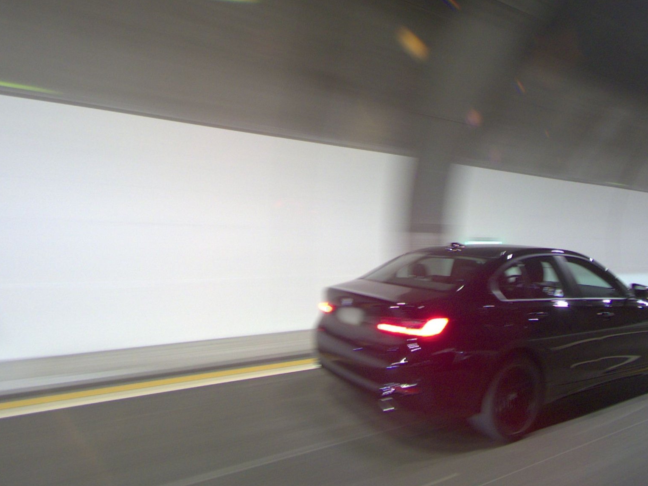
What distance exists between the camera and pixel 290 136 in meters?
6.72

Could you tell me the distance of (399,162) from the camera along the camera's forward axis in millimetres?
7853

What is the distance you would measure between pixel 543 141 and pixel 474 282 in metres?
7.68

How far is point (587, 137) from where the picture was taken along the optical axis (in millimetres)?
9946

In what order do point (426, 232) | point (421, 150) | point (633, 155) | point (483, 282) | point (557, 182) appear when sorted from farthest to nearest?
point (633, 155)
point (557, 182)
point (426, 232)
point (421, 150)
point (483, 282)

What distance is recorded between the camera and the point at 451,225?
346 inches

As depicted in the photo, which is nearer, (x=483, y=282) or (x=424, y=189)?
(x=483, y=282)

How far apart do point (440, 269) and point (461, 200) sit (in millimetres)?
5997

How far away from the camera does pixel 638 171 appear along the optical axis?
11.6 metres

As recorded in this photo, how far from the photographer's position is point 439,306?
3.10 m

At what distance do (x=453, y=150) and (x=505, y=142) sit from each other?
57.2 inches

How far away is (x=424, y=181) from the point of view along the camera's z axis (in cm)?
822

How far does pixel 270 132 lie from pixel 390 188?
101 inches

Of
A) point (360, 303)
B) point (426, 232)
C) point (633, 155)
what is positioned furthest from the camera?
point (633, 155)

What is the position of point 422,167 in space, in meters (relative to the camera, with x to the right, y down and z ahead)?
(1.95, -1.42, 8.17)

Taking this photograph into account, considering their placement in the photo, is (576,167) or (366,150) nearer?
(366,150)

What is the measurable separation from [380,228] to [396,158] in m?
1.31

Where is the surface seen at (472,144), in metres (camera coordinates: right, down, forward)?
(3.07, -1.94, 8.50)

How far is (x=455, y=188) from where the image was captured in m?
8.65

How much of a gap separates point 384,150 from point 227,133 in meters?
2.89

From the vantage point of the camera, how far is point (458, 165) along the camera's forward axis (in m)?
8.49

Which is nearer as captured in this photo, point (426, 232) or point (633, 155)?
point (426, 232)

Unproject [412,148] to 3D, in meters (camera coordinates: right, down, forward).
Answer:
(1.69, -1.73, 7.87)
